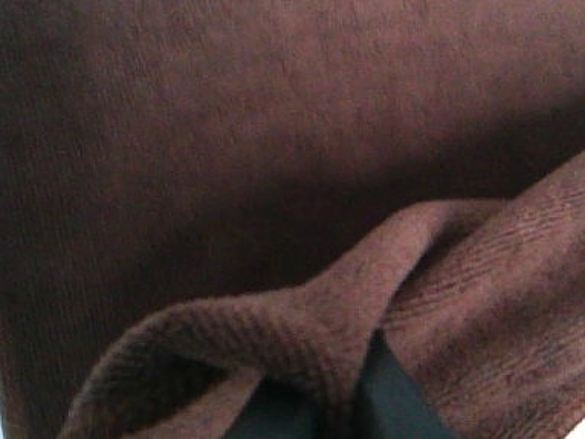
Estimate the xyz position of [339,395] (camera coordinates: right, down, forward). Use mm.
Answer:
(6, 22, 97)

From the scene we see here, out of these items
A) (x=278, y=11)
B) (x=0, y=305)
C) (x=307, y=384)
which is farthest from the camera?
(x=278, y=11)

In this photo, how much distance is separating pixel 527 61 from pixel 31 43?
5.95 inches

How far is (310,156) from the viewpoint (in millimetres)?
204

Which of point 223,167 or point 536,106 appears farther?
point 536,106

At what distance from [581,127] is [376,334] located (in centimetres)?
16.8

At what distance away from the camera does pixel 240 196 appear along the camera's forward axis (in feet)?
0.638

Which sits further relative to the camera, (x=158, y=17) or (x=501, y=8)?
(x=501, y=8)

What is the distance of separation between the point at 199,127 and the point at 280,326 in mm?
98

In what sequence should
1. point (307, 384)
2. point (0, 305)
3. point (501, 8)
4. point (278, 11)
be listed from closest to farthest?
point (307, 384) → point (0, 305) → point (278, 11) → point (501, 8)

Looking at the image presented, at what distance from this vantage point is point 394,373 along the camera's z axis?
10.1cm

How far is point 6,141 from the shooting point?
17.1 centimetres

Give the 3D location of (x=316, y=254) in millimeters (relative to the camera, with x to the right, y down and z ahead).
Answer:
(7, 10, 205)

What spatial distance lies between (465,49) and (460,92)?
0.013 metres

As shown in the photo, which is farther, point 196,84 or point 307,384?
point 196,84

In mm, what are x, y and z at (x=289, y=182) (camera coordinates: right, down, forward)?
(-1, -10, 201)

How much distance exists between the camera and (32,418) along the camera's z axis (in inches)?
6.77

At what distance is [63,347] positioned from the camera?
174 millimetres

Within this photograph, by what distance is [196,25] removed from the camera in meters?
0.188

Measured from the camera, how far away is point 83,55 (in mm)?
177

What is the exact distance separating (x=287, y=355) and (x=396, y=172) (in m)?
0.125

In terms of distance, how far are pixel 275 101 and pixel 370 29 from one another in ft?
0.122

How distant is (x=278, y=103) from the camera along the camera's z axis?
0.199 meters
